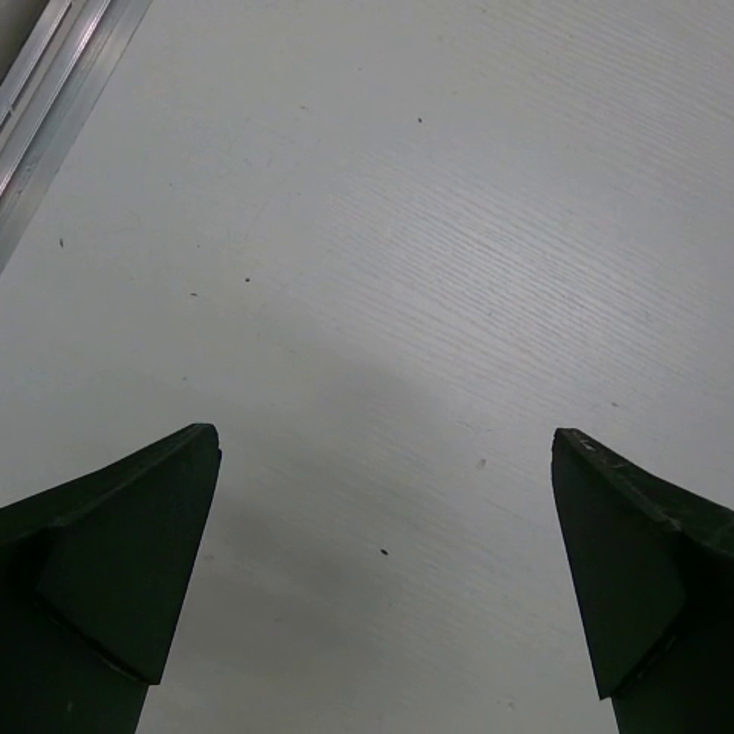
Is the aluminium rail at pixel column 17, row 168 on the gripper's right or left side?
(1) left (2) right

(1) left

